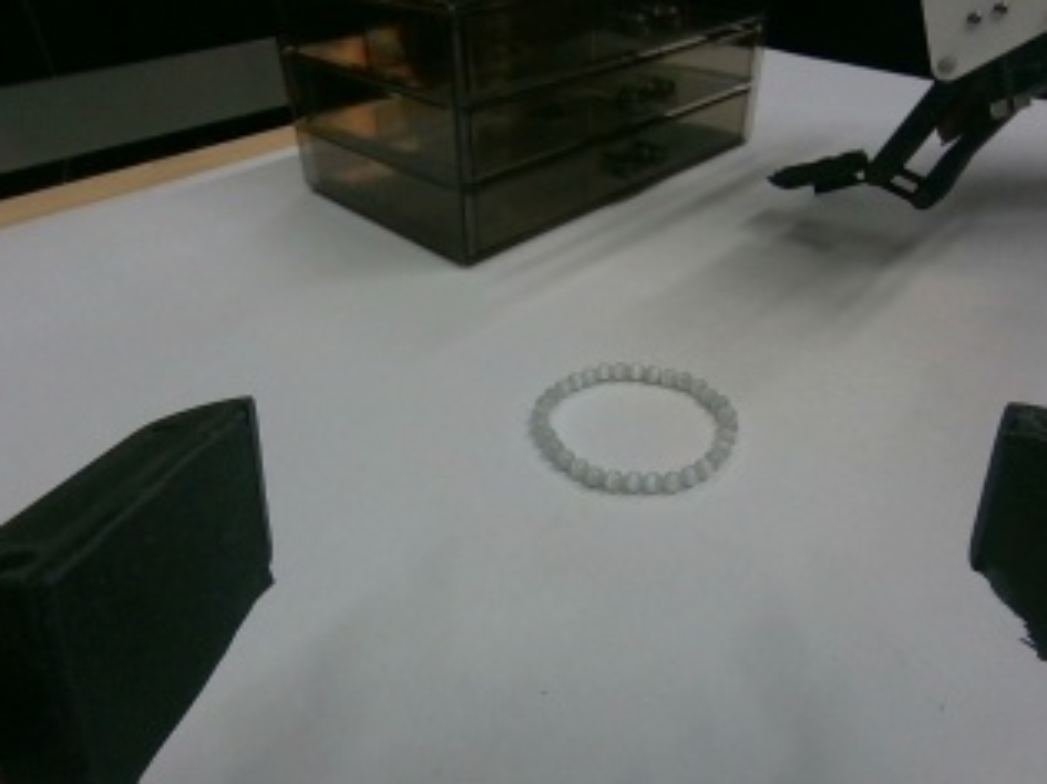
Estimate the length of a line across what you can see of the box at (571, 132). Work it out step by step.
Physical size ≈ 25.9 cm
Endpoints: (300, 132), (746, 132)
Size in the image = 746 - 300 = 446 px
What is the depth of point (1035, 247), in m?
0.342
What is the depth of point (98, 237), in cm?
34.7
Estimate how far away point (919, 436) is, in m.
0.235
